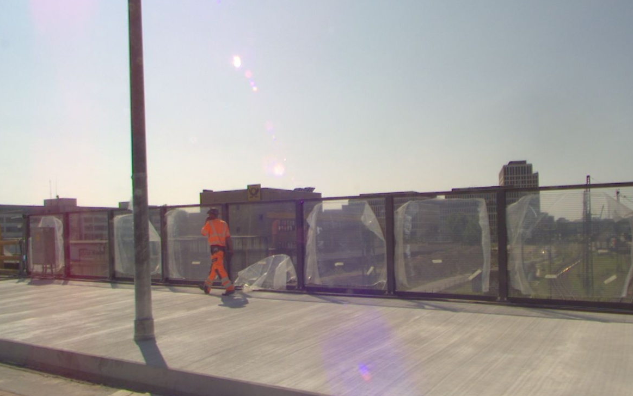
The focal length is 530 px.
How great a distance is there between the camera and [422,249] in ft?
31.2

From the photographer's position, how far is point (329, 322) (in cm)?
743

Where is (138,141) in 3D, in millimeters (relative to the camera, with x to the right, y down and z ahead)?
(-2264, -686, 6829)

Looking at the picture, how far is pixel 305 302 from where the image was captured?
9.42m

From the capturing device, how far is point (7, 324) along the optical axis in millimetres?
7973

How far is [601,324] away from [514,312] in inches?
49.0

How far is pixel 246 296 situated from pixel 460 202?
4.32m

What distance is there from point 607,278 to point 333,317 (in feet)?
13.6

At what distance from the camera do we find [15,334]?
23.8 ft

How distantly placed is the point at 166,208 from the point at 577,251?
29.8ft

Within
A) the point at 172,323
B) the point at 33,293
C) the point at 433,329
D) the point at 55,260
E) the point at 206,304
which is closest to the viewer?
the point at 433,329

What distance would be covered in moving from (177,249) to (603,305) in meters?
9.11

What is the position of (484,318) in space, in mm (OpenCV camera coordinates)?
(2361, 1639, 7450)

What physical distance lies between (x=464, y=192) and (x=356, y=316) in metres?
2.97

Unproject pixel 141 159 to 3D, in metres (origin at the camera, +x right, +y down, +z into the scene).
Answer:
(-2.23, -0.46, 6.85)

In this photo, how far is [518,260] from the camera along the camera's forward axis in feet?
28.3

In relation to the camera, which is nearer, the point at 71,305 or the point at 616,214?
the point at 616,214

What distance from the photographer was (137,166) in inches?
268

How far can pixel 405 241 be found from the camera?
32.0ft

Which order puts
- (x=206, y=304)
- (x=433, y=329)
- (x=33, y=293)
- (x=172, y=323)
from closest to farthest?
(x=433, y=329)
(x=172, y=323)
(x=206, y=304)
(x=33, y=293)

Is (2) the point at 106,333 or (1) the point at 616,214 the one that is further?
(1) the point at 616,214

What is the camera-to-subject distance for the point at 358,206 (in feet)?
33.8
